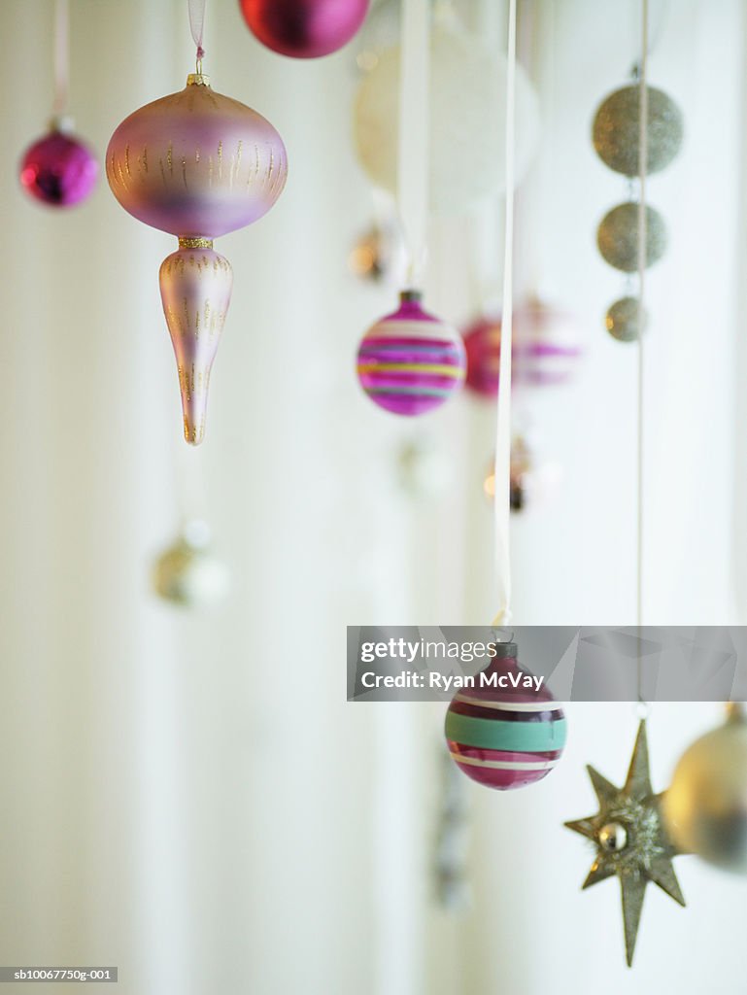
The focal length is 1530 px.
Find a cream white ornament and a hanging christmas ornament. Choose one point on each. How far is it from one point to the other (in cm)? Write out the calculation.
Cream white ornament: at (451, 120), depth ≈ 84.9 cm
Hanging christmas ornament: at (633, 161), depth ≈ 77.5 cm
Offset in the image plane ≈ 9.7 cm
Depth offset = 84.9 − 77.5 = 7.4 cm
Total distance = √(offset in the image plane² + depth offset²) = √(9.7² + 7.4²) = 12.2 cm
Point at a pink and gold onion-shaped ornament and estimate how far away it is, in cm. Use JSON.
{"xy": [196, 204], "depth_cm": 64.0}
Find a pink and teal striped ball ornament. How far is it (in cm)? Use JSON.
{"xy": [504, 730], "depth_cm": 67.0}
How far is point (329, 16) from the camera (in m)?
0.759
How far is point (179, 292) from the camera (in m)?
0.644
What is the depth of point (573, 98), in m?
1.272
